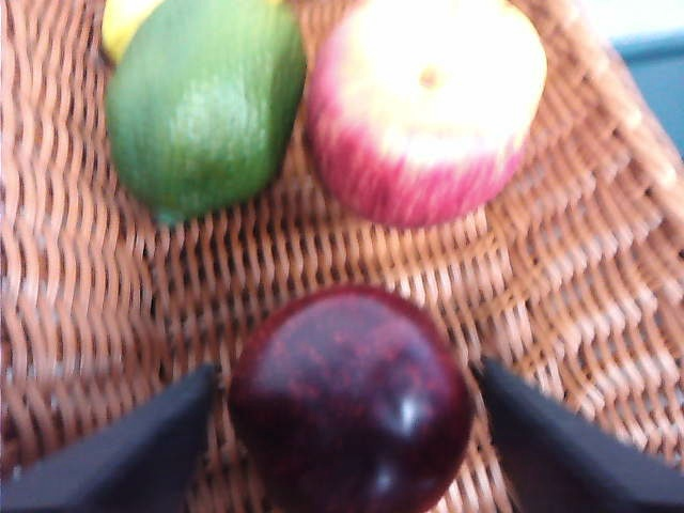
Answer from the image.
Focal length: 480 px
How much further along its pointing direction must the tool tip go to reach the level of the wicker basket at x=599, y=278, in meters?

0.038 meters

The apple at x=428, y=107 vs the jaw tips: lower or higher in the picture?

higher

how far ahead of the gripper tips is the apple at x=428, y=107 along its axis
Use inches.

1.1 inches

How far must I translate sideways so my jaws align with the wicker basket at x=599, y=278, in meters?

right: 0.078 meters

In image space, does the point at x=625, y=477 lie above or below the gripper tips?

below

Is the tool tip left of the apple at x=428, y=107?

yes

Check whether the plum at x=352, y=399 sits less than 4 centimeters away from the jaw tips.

yes

